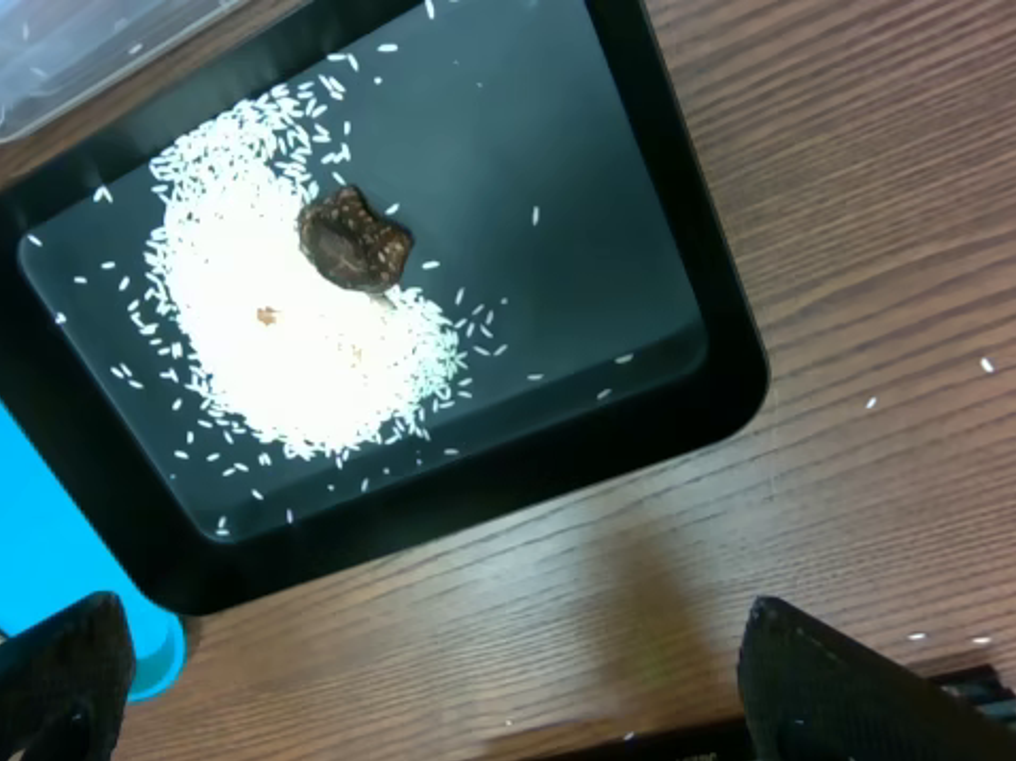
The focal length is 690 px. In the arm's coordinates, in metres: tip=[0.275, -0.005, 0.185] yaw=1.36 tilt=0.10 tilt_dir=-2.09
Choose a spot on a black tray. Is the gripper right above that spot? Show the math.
Black tray: at (519, 117)
Spot straight below the gripper: (483, 281)
Error right in the image ≈ 0.011 m
Error up in the image ≈ 0.061 m
Image right, in the arm's axes = (cos(yaw), sin(yaw)) = (cos(1.36), sin(1.36)) = (0.209, 0.978)
Image up, in the arm's axes = (-sin(yaw), cos(yaw)) = (-0.978, 0.209)
Move = error right · image right + error up · image up = 0.011 · (0.209, 0.978) + 0.061 · (-0.978, 0.209) = (-0.057, 0.024) m
Target = tip + move = (0.275, -0.005) + (-0.057, 0.024) = (0.218, 0.019) m
Distance to move = √((-0.057)² + 0.024²) = 0.062 m
Lined up (within 0.02 m)? 0.062 ≥ 0.02, so no
